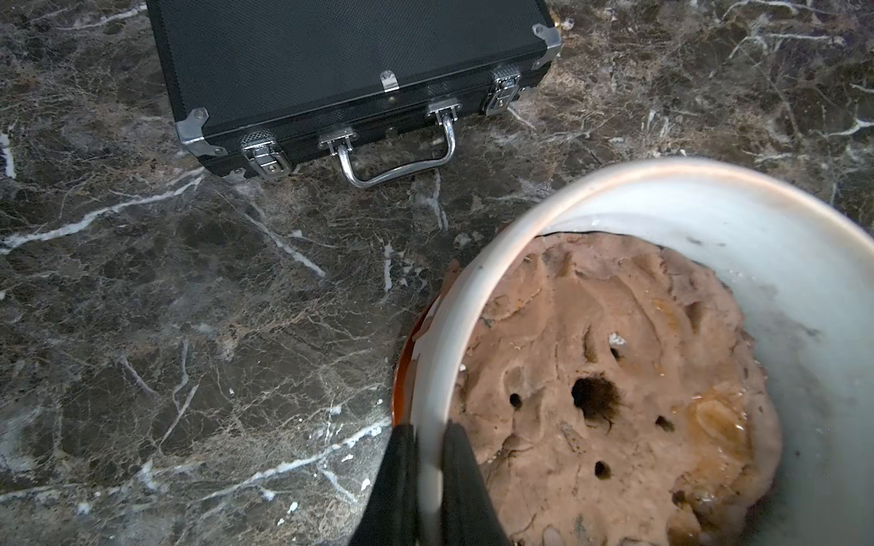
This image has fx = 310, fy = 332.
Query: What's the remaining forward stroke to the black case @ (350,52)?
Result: roughly 20.8 centimetres
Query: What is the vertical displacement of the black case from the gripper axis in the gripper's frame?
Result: up 11.7 centimetres
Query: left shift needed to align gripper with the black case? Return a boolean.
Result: true
